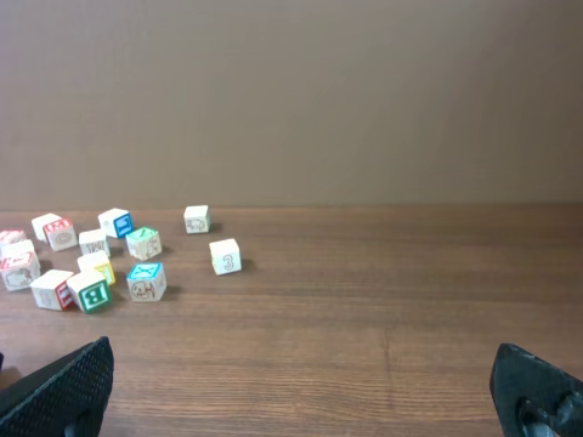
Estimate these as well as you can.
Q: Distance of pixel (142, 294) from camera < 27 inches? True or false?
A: True
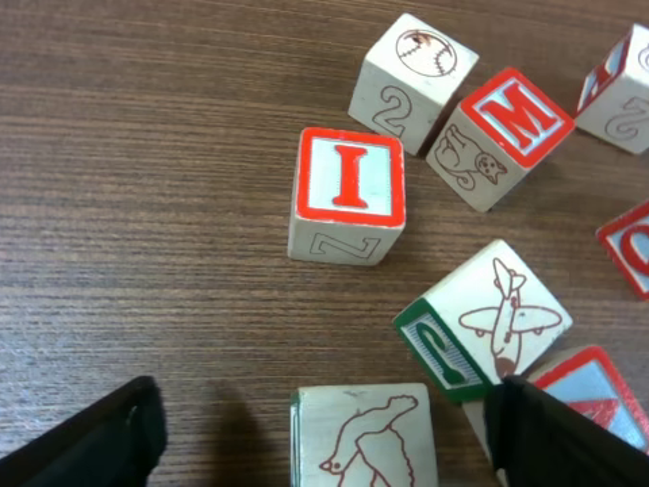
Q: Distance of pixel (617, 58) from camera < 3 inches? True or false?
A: False
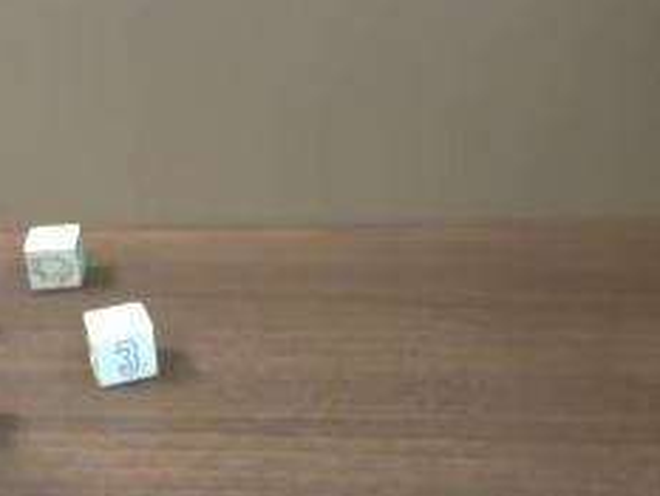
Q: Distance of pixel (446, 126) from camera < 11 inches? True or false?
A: False
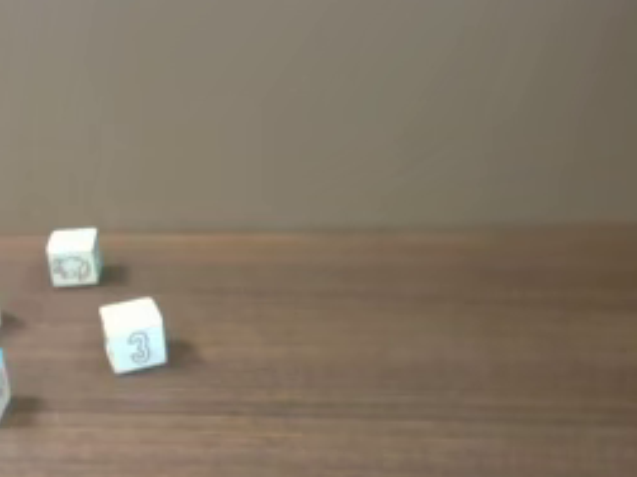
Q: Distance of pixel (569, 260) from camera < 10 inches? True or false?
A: False
